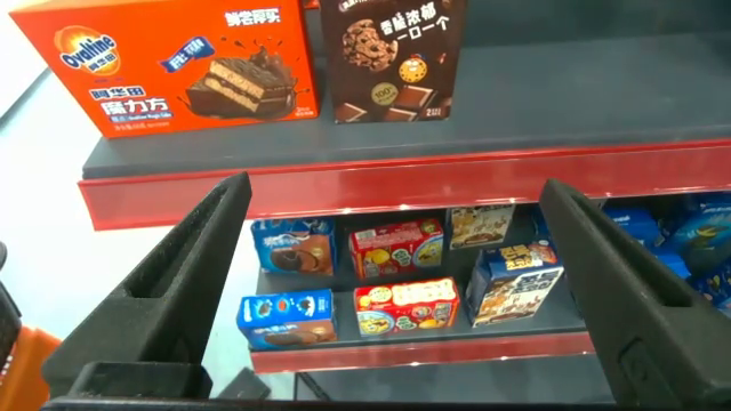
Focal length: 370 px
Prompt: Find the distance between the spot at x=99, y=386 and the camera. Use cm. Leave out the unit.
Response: 6.2

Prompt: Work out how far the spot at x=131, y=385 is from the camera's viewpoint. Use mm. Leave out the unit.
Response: 63

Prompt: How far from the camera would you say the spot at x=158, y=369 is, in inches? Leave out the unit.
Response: 2.6

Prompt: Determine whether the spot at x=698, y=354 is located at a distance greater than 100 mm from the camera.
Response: no

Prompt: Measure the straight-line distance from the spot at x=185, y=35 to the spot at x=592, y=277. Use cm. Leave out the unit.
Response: 25.2

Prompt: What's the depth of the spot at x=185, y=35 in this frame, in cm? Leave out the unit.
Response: 23.1

